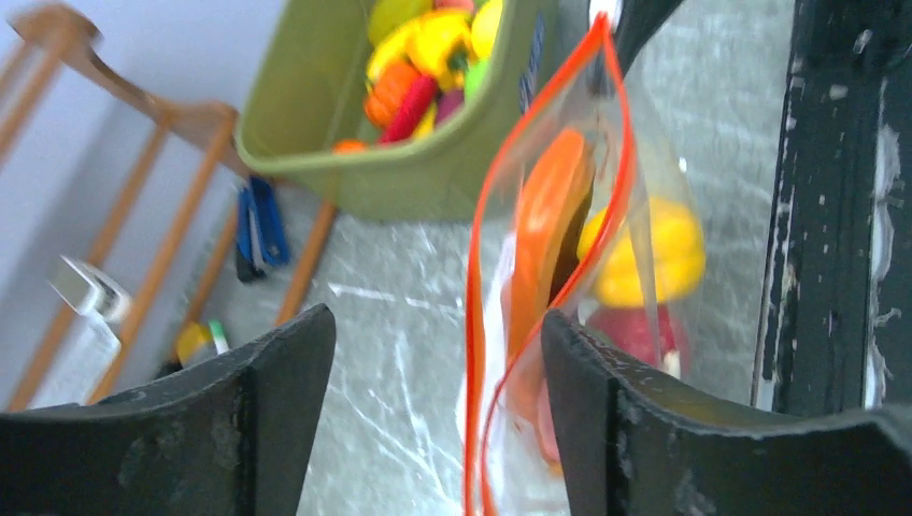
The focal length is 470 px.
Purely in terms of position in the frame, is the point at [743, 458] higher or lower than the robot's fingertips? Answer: In the frame, the point at [743, 458] appears lower than the robot's fingertips.
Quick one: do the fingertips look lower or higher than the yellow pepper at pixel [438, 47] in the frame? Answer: In the frame, the fingertips appear lower than the yellow pepper at pixel [438, 47].
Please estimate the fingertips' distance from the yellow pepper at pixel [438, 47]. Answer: The gap is 16.5 in.
